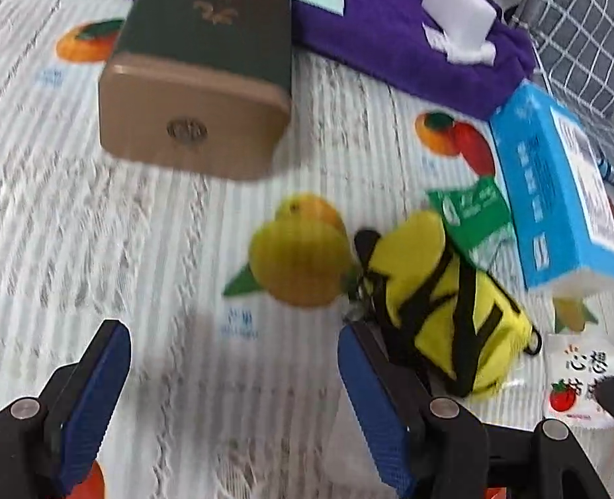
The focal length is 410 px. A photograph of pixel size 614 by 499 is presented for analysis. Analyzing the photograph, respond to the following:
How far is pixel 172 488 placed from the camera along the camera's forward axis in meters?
0.140

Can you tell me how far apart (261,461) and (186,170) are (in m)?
0.141

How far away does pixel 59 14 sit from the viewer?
0.646 feet

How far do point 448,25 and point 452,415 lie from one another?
0.378 meters

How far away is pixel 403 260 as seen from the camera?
19.4 centimetres

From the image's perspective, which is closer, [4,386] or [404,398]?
[404,398]

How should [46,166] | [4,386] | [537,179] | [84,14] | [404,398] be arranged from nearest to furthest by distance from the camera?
1. [404,398]
2. [4,386]
3. [46,166]
4. [84,14]
5. [537,179]

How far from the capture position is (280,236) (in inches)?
7.95

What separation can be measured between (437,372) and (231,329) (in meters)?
0.104

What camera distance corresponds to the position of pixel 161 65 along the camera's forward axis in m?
0.137

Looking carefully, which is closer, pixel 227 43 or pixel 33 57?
pixel 227 43

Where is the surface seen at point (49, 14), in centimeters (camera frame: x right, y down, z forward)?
(-16.3, -15.5, 19.4)

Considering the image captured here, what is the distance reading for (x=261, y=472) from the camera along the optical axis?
157mm

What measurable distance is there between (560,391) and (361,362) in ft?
0.804

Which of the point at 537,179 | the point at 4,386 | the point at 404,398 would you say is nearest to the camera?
the point at 404,398

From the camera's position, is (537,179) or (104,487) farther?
(537,179)

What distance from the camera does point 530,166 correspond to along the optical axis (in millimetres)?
273

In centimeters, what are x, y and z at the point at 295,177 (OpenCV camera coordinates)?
(-0.6, -3.9, 22.0)

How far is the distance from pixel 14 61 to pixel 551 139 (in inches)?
14.29

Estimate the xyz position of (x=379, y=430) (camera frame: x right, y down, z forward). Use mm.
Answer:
(18, 41, 86)

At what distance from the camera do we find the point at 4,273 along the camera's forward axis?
140 millimetres

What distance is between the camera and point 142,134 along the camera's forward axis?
0.539 feet

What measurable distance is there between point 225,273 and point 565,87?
52.0 cm
